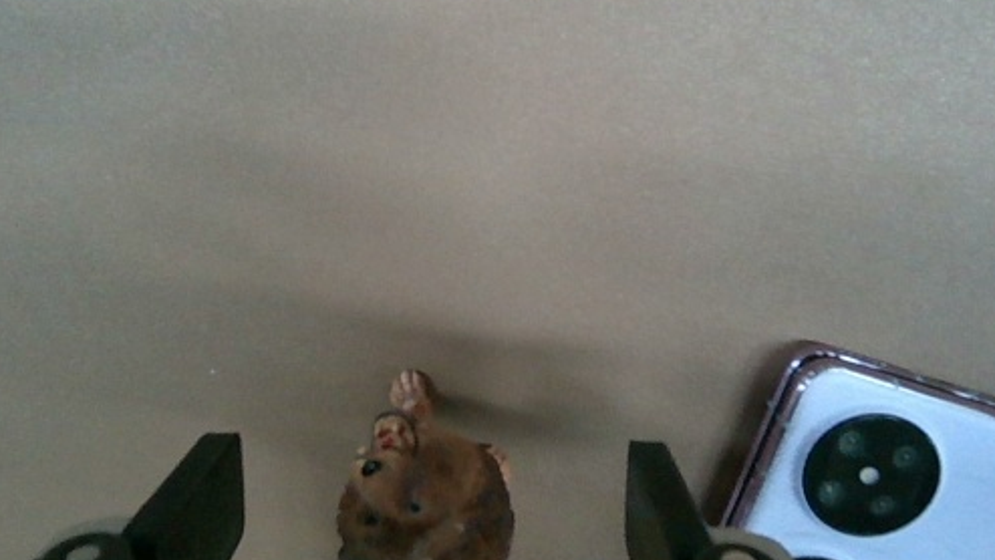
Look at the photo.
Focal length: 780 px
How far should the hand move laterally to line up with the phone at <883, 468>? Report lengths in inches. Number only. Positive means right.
4.1
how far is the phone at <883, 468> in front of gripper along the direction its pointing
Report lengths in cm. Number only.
1.6
